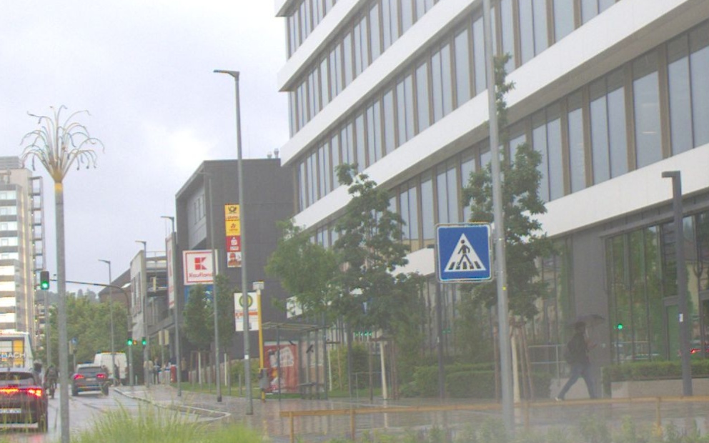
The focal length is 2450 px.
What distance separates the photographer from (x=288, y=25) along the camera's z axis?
34.2 m

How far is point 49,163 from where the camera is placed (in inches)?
701

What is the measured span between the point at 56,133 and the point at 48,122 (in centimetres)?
10

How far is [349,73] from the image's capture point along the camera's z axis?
3440 cm

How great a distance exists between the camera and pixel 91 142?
17.9 metres

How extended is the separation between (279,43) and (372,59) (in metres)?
1.32

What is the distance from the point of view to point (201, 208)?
34270mm

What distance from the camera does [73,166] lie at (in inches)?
698

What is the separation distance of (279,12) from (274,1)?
0.17m

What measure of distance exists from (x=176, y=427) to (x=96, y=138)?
107 inches

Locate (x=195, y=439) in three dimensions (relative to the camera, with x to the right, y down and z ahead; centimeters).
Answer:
(-125, 171, 1922)

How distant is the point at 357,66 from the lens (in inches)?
1347

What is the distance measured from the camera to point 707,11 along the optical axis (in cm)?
6000

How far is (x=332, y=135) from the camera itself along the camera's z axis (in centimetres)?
3424

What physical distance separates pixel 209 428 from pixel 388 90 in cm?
1534

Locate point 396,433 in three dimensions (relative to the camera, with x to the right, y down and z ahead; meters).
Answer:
(0.60, 3.00, 34.78)

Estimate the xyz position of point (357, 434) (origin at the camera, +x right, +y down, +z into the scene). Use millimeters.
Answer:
(38, 3000, 34722)
